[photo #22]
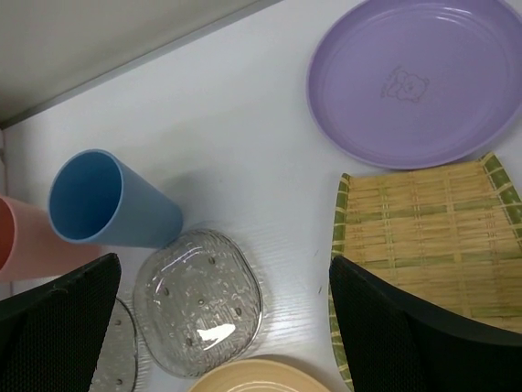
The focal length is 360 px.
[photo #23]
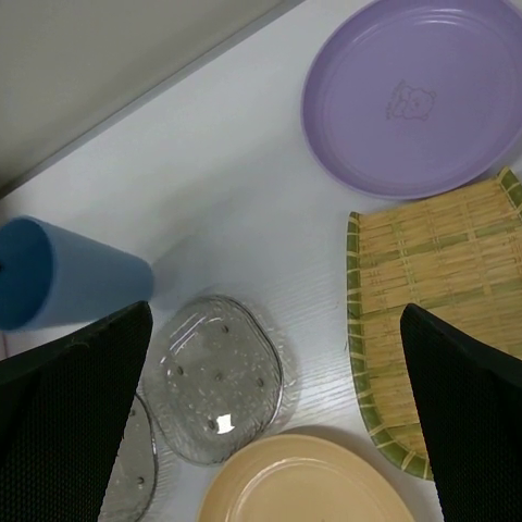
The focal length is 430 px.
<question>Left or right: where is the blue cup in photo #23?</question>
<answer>left</answer>
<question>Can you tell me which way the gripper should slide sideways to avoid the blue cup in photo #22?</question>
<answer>right</answer>
